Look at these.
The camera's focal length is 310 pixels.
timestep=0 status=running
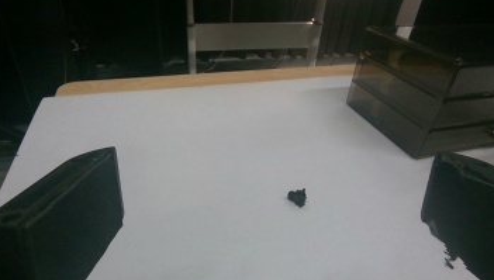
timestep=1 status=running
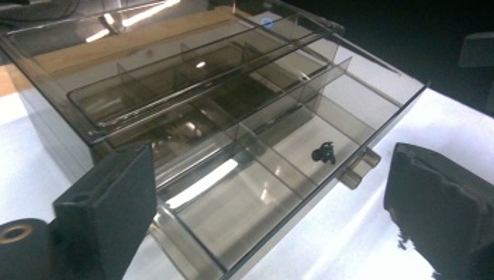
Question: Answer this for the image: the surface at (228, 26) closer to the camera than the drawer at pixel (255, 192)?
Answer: no

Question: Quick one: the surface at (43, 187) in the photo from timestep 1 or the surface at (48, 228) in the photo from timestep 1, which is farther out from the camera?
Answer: the surface at (43, 187) in the photo from timestep 1

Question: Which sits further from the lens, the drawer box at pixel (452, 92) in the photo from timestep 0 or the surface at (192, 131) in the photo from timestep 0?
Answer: the surface at (192, 131) in the photo from timestep 0

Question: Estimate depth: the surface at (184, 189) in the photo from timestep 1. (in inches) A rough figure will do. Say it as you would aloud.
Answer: nine inches

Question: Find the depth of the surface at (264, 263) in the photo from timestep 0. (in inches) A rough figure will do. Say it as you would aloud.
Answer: eight inches

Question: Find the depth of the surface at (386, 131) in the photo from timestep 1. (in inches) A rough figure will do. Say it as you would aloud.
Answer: nine inches

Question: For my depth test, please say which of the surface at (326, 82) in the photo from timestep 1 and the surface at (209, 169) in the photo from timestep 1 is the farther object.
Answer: the surface at (326, 82) in the photo from timestep 1

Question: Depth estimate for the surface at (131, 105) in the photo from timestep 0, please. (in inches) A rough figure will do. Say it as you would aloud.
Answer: fifteen inches

